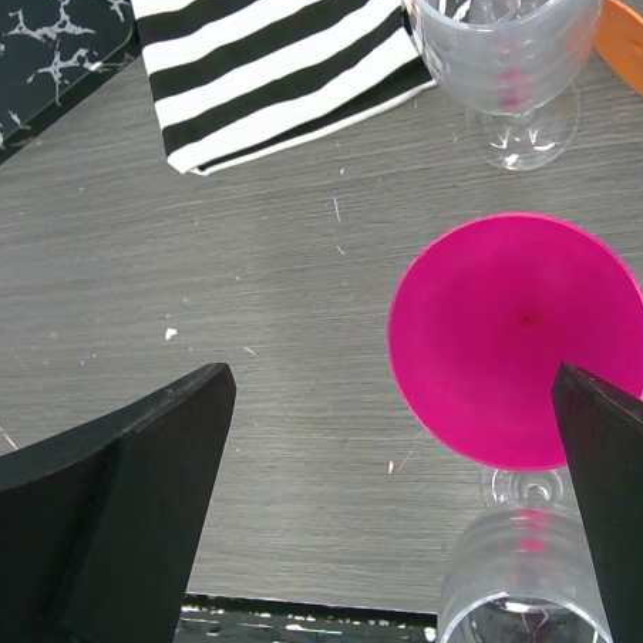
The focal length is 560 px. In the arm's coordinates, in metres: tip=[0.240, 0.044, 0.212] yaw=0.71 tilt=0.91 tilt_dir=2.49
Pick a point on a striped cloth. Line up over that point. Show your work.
Striped cloth: pixel (269, 56)
Where the gripper would land: (428, 360)
Gap right in the image ≈ -0.136 m
Gap up in the image ≈ 0.185 m
Image right, in the arm's axes = (cos(yaw), sin(yaw)) = (cos(0.71), sin(0.71)) = (0.758, 0.652)
Image up, in the arm's axes = (-sin(yaw), cos(yaw)) = (-0.652, 0.758)
Move = gap right * image right + gap up * image up = -0.136 * (0.758, 0.652) + 0.185 * (-0.652, 0.758) = (-0.224, 0.052) m
New position = tip + move = (0.240, 0.044) + (-0.224, 0.052) = (0.016, 0.096) m
Length of the move = sqrt((-0.224)^2 + 0.052^2) = 0.230 m
Lined up before the move (within 0.02 m)? 0.230 >= 0.02, so no
